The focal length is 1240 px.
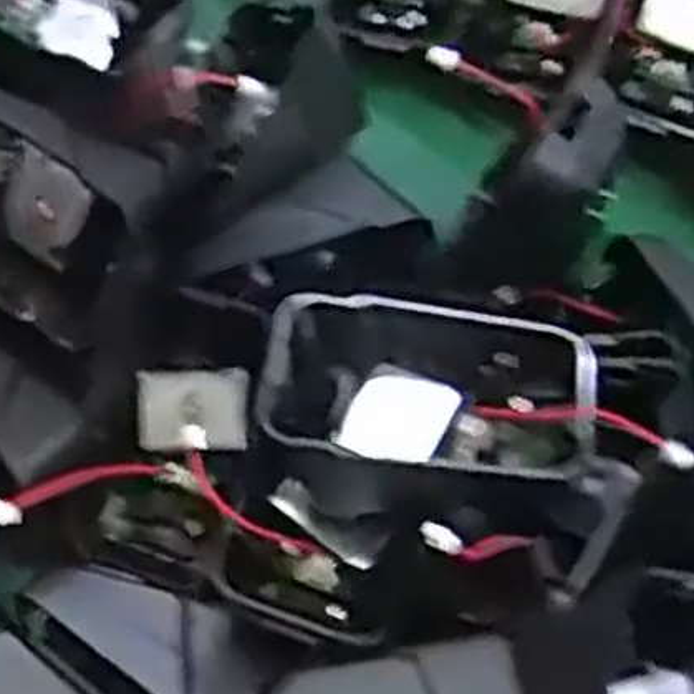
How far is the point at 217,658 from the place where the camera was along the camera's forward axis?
10.98 inches

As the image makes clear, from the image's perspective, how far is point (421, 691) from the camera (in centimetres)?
25.6

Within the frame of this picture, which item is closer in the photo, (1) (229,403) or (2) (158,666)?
(2) (158,666)

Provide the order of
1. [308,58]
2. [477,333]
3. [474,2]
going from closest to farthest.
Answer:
1. [477,333]
2. [308,58]
3. [474,2]

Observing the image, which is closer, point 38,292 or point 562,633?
point 562,633

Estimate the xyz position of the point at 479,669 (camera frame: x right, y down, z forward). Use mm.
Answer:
(27, 67, 257)

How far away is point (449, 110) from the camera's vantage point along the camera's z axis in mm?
409

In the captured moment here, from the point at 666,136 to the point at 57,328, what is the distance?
0.642 ft

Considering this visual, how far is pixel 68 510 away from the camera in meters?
0.301

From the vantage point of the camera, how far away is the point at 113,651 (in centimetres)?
27.3

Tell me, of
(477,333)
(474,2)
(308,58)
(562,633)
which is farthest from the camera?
(474,2)

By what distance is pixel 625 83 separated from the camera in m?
0.401

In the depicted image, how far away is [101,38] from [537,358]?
0.137m

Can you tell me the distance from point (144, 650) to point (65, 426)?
6.0cm

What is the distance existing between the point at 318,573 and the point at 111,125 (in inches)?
4.79

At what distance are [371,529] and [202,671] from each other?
0.052 meters

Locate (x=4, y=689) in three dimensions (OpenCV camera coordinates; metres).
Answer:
(-0.077, 0.077, 0.273)

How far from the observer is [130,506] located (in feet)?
1.026

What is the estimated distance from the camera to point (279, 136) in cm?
34.1

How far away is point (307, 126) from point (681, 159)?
11.6 centimetres

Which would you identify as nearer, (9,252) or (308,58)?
(9,252)

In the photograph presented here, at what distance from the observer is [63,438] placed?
0.984ft

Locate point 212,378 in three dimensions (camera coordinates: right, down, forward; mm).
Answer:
(-33, 8, 305)
